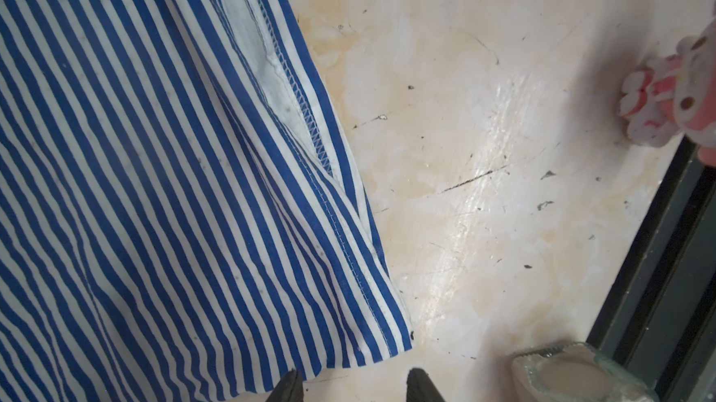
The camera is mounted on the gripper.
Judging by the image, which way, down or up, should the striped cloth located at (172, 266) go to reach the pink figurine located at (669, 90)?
up
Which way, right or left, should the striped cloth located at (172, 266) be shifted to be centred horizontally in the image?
right
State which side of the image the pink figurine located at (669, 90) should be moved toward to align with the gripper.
left
